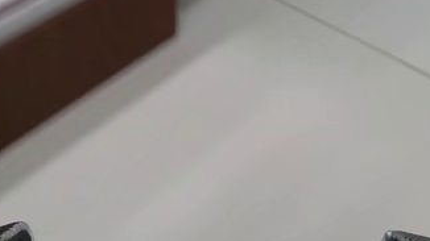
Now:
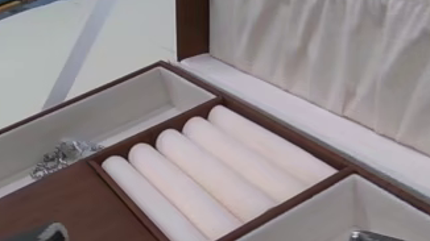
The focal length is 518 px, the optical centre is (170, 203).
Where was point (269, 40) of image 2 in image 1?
out of view
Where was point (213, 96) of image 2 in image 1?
out of view
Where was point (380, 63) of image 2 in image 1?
out of view
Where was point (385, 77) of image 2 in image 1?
out of view
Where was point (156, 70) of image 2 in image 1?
out of view
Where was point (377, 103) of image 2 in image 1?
out of view
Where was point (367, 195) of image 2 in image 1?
out of view
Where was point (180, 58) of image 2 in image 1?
out of view
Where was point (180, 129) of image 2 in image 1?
out of view
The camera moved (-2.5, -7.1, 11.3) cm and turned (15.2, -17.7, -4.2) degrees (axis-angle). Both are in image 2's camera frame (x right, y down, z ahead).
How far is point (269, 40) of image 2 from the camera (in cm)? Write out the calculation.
In image 1: out of view, so can't triangulate
Depth ≈ 26.0 cm
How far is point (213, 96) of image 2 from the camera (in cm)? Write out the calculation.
In image 1: out of view, so can't triangulate
Depth ≈ 24.9 cm
